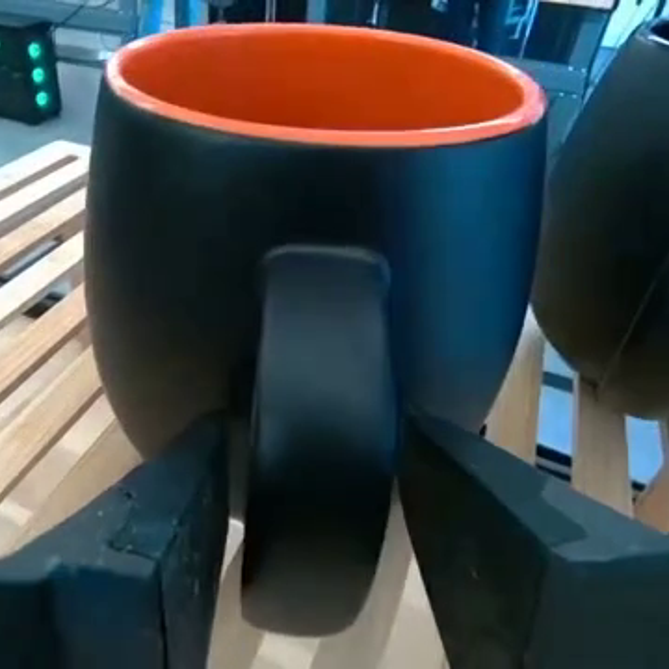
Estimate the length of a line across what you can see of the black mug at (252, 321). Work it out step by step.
Physical size ≈ 8.7 cm
Edges: (88, 302), (511, 353)
Size in pixels = sqrt((511 - 88)^2 + (353 - 302)^2) = 426 px
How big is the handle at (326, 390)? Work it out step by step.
Physical size ≈ 6.3 cm
Edges: (308, 635), (338, 248)
Size in pixels = sqrt((338 - 308)^2 + (635 - 248)^2) = 388 px
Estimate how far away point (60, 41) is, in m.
3.457
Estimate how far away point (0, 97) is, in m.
3.184
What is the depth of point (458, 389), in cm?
11.6
